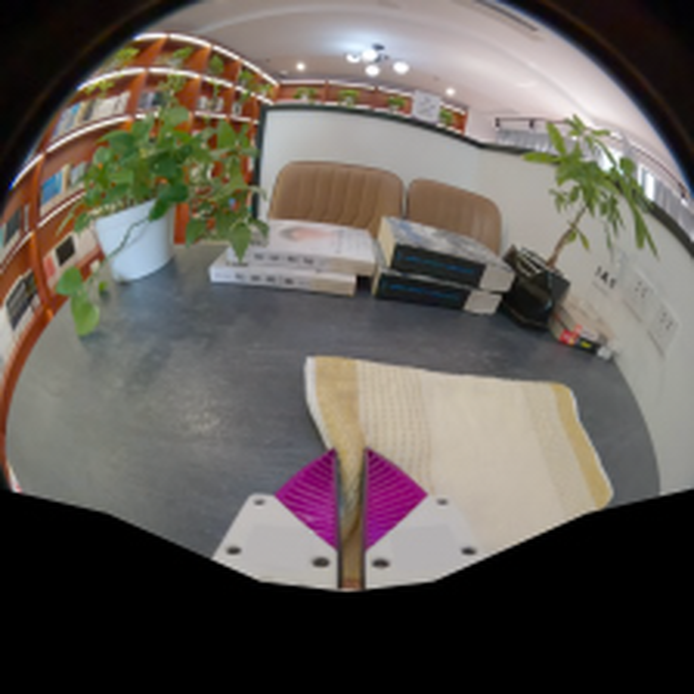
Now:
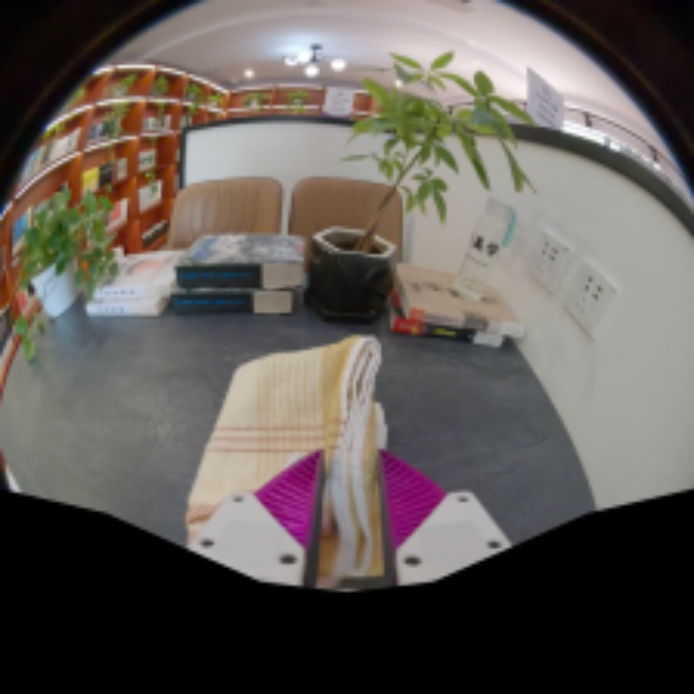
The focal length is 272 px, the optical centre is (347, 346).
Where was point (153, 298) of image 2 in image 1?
[344, 274]
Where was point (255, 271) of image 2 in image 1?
[478, 269]
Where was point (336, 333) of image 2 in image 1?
[530, 338]
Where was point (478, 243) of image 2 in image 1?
[604, 276]
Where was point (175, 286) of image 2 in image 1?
[383, 266]
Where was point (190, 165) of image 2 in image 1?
[268, 144]
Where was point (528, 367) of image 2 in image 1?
[622, 376]
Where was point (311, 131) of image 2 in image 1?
[400, 131]
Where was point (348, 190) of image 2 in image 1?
[457, 197]
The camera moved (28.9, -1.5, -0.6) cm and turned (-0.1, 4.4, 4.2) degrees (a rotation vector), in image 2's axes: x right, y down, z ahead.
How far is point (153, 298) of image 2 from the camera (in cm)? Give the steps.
Match in image 1: (344, 274)
Lens distortion: too large to triangulate
Estimated depth ≈ 36.6 cm
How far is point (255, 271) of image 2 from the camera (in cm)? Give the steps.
Match in image 1: (478, 269)
Lens distortion: too large to triangulate
Estimated depth ≈ 36.9 cm
